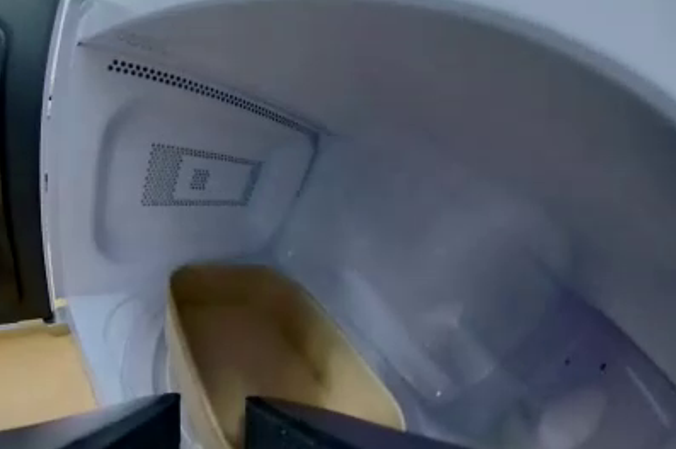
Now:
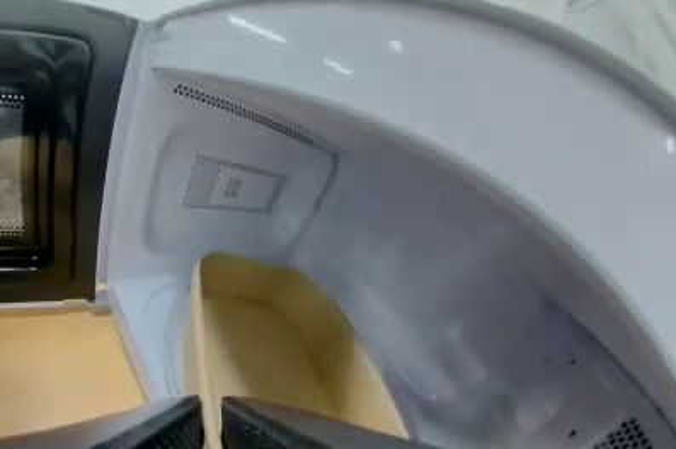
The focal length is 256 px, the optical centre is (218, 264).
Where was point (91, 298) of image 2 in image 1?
[48, 317]
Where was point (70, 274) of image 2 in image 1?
[19, 293]
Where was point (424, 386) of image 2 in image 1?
[426, 385]
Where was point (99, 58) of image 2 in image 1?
[16, 42]
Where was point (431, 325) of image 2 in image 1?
[431, 319]
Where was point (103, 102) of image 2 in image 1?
[26, 91]
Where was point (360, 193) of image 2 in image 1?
[344, 176]
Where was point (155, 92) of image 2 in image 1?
[86, 72]
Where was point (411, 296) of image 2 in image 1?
[407, 288]
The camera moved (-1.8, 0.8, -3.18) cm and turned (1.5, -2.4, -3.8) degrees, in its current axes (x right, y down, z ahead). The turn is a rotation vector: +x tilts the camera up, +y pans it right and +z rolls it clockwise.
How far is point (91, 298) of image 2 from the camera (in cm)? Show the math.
Match in image 1: (48, 317)
Lens distortion: too large to triangulate
Depth by eye ≈ 23.9 cm
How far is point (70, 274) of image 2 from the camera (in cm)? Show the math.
Match in image 1: (19, 293)
Lens distortion: too large to triangulate
Depth by eye ≈ 21.4 cm
